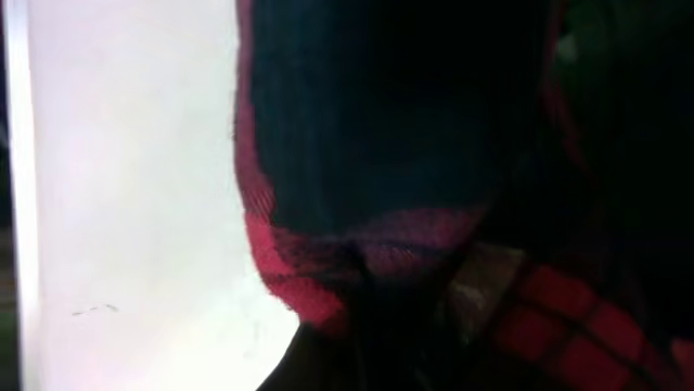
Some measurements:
Find the depth of the surface at (203, 364). Report lengths in inches. The distance from the camera to the surface at (203, 364) is 16.1 inches.
What's the distance from my viewpoint to the surface at (145, 244), in inches? The z-distance from the camera to the surface at (145, 244) is 14.4 inches.
For the surface at (138, 135) and the surface at (206, 316), whose distance to the camera is larger? Ranking the surface at (138, 135) and the surface at (206, 316) by depth, the farther comes out as the surface at (206, 316).
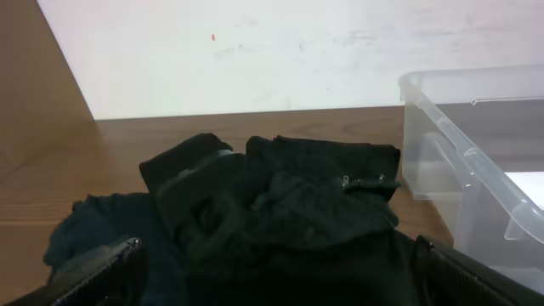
Find the depth of the surface at (79, 53). Report lengths in inches. The distance from the camera to the surface at (79, 53) is 23.4 inches.
What's the distance from my viewpoint to the surface at (59, 35), in inches? The z-distance from the camera to the surface at (59, 35) is 22.8 inches.
For the surface at (277, 110) and the surface at (512, 212), whose distance to the camera is larger? Ranking the surface at (277, 110) and the surface at (512, 212) by depth, the farther comes out as the surface at (277, 110).
